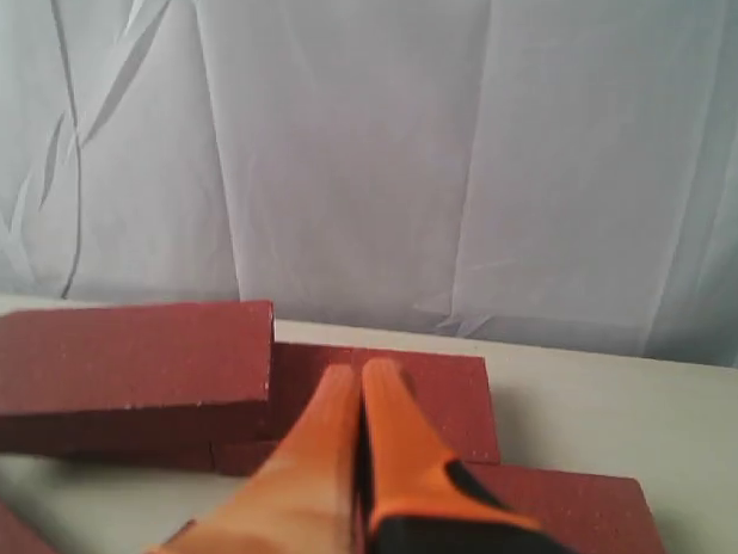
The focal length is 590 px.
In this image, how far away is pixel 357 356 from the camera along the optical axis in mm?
559

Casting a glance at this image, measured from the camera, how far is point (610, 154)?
1.713 ft

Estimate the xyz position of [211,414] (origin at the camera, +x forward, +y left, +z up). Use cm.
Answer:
(45.4, 11.9, -10.4)

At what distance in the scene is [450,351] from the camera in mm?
639

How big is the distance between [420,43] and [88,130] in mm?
327

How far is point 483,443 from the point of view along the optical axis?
1.597 ft

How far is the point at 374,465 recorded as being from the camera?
8.8 centimetres

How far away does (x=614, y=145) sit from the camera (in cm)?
51.6

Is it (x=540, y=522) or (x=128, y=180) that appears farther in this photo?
(x=128, y=180)

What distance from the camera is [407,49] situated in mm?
485

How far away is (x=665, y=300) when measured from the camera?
24.11 inches

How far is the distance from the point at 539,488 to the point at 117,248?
0.49 metres

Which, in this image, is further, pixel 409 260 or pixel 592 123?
pixel 409 260

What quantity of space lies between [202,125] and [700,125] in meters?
0.44

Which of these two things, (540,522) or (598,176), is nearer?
(540,522)

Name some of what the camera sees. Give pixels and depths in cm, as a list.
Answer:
- stacked brick (129, 358): 47.8 cm

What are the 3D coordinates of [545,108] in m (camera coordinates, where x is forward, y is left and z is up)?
(0.503, -0.151, 0.145)

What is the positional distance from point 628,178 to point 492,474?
287 millimetres
